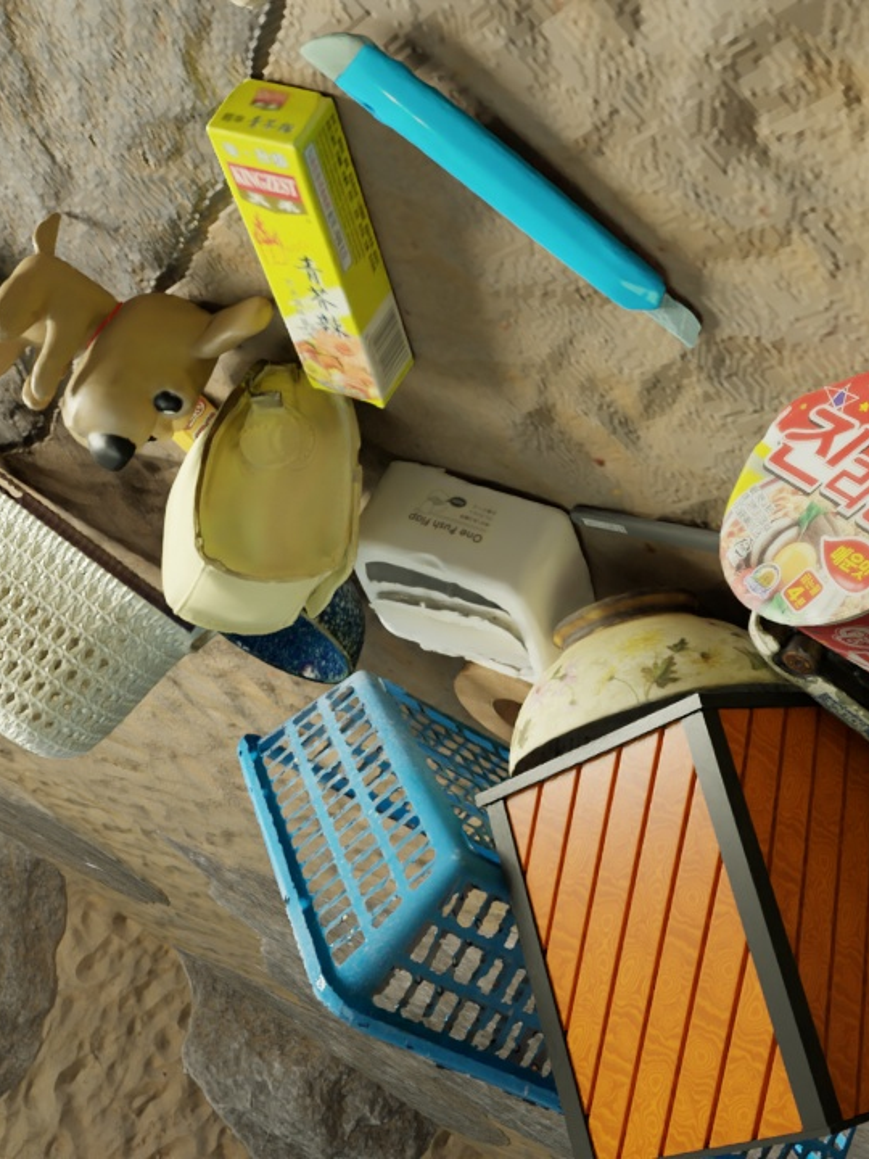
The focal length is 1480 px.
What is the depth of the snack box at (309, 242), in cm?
59.1
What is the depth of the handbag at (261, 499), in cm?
71.5
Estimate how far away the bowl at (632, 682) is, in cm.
69.0
